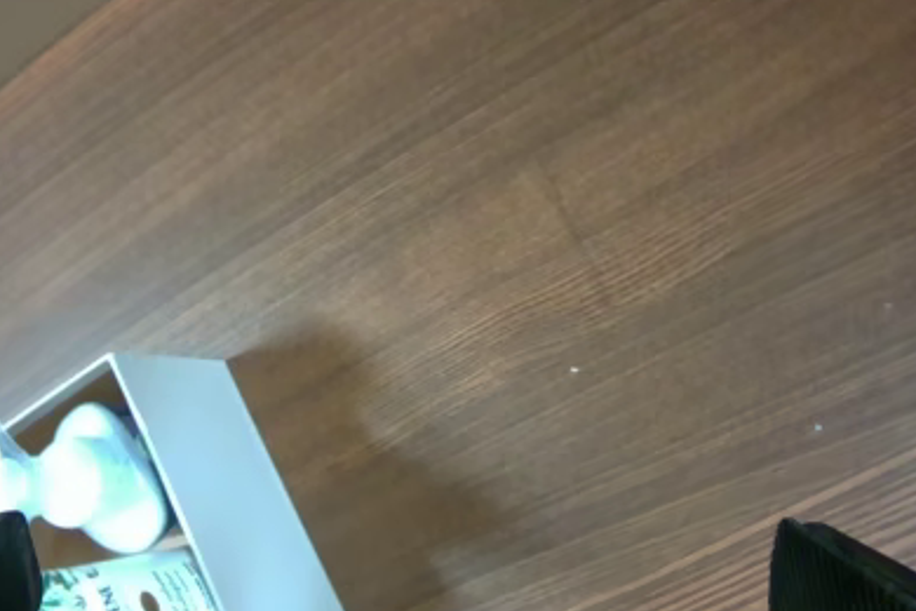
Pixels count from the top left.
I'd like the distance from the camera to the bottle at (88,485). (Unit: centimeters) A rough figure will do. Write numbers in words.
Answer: thirty-five centimetres
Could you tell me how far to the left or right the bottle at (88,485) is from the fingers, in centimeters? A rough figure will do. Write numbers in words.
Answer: sixteen centimetres to the left
